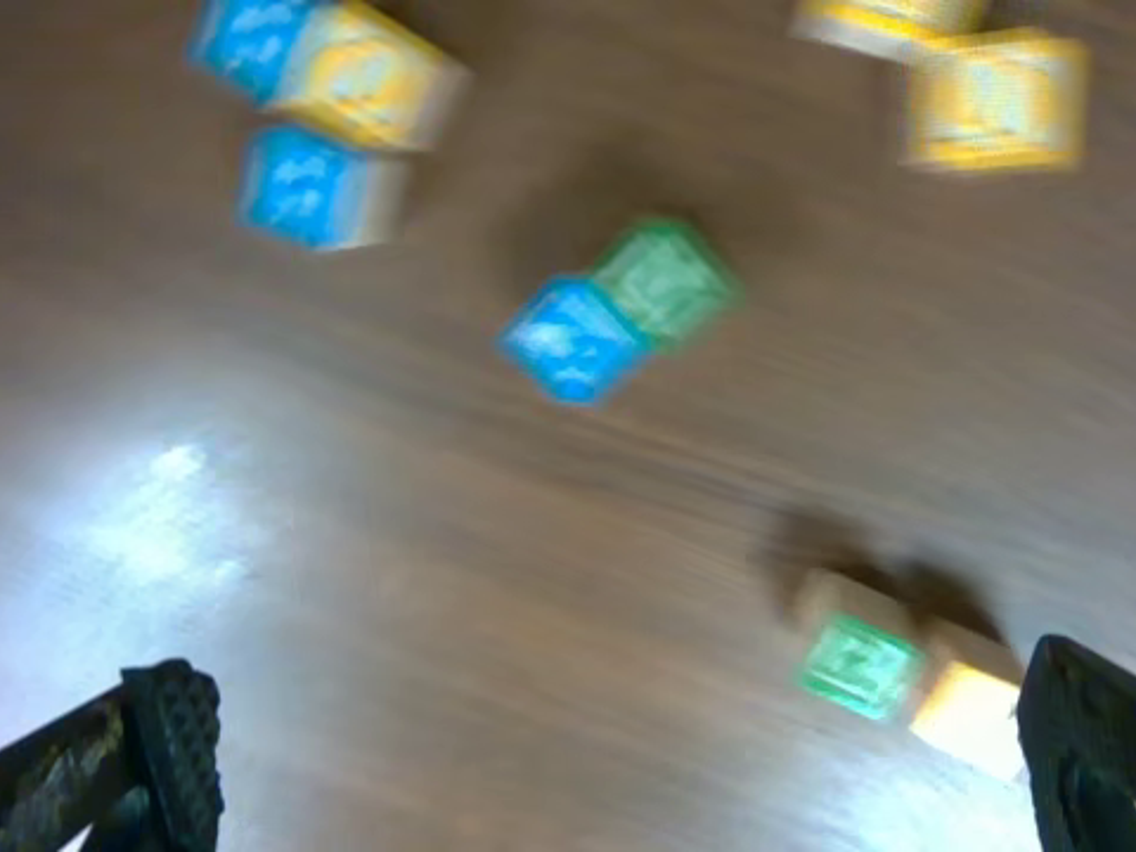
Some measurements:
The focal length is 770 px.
**Which side edge of the image does the yellow-faced cube near [370, 81] fail to be nearer to than the blue cube near [576, 344], right or left?**
right

**Which direction, right or left, would the green-faced wooden cube near [670, 285] need to go to end up on the other side of the yellow-faced cube near [370, 81] as seen by the camera?**
left

